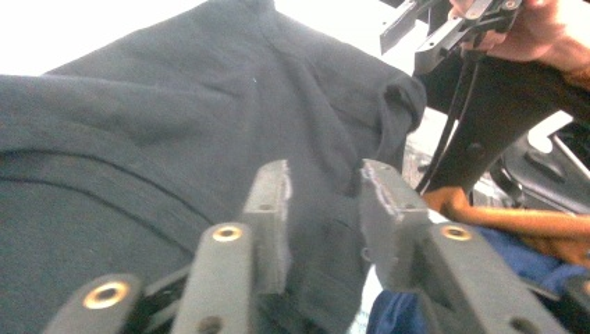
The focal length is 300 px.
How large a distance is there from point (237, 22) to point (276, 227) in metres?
0.30

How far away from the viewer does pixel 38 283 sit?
12.9 centimetres

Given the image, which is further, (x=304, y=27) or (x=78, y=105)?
(x=304, y=27)

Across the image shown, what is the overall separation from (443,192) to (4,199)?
489mm

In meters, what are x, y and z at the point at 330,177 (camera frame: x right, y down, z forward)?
(0.025, 0.008, 0.220)

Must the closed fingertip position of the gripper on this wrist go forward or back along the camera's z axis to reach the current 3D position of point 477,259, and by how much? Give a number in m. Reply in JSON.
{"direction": "back", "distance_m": 0.055}

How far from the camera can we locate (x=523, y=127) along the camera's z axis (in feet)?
1.25

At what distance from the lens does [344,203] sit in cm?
21.0

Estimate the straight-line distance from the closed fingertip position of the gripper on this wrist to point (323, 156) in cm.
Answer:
11.5

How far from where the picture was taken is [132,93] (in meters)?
0.21

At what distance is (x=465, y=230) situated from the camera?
0.07 metres

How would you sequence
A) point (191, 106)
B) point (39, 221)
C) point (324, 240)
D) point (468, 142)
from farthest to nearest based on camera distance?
point (468, 142), point (191, 106), point (324, 240), point (39, 221)

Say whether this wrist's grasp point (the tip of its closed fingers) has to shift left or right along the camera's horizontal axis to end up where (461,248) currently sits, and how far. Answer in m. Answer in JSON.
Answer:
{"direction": "right", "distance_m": 0.025}

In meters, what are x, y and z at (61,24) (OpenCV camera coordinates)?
(-0.188, -0.115, 0.241)

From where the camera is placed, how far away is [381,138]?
0.26 m

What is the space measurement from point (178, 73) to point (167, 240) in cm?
14.5

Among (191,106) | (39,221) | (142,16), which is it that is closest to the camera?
(39,221)

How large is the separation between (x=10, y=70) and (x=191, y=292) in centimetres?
24.6

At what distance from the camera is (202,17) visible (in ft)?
1.00

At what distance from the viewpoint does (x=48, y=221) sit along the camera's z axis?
145 mm

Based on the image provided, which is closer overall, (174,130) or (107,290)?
(107,290)

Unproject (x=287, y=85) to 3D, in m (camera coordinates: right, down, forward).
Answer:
(-0.007, -0.072, 0.268)

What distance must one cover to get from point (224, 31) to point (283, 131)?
14.1cm

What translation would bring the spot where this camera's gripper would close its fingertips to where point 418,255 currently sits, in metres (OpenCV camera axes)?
(0.020, 0.014, -0.040)

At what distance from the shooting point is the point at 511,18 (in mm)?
221

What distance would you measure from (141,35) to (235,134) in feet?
0.45

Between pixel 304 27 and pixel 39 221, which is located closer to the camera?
pixel 39 221
